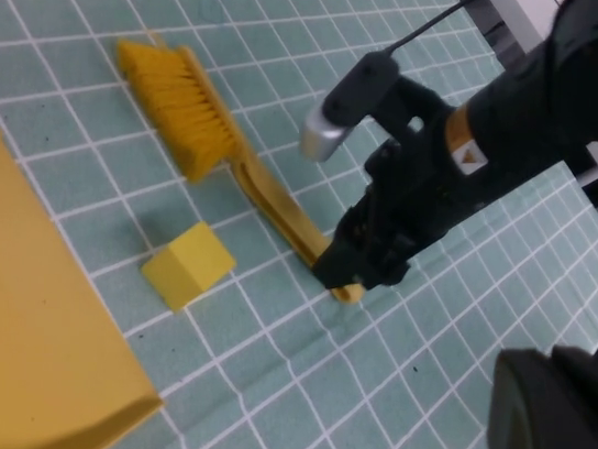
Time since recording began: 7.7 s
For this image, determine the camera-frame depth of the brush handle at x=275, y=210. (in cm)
Somewhere near 48.4 centimeters.
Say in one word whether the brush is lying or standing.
Lying
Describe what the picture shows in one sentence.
A black robotic gripper is positioned over a brush with yellow-orange bristles, which lies on a grey-green tiled surface near a small yellow block and a larger orange-yellow object at the left edge.
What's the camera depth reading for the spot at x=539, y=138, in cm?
The depth is 34.7 centimeters.
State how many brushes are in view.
One brush
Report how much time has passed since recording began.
7.7 s
